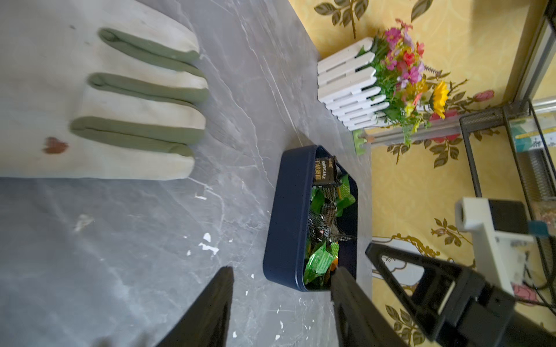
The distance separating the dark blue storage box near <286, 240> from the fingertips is 15.7 centimeters.
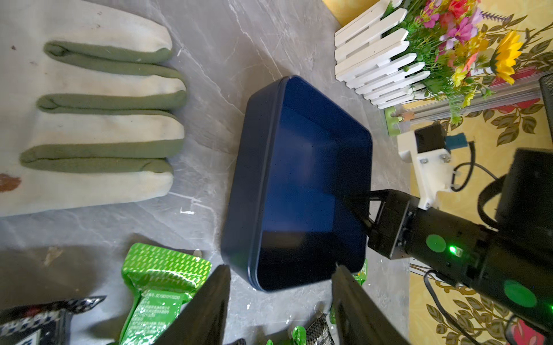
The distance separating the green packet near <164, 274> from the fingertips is 12.5 centimeters.
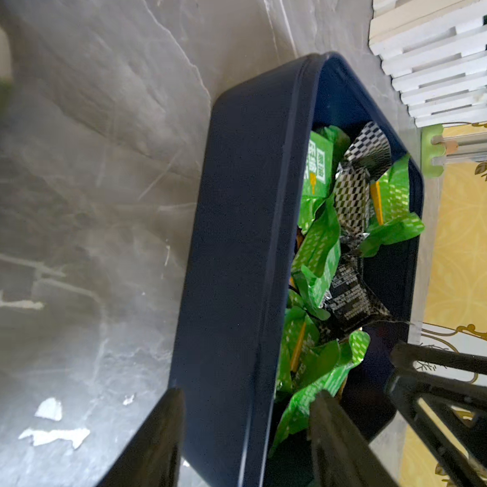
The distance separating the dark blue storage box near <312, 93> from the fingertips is 10.9 centimeters.
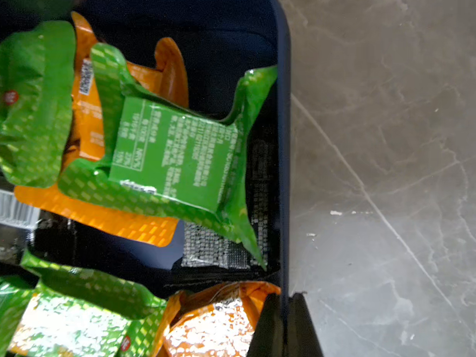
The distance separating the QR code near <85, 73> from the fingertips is 10.9 centimeters.
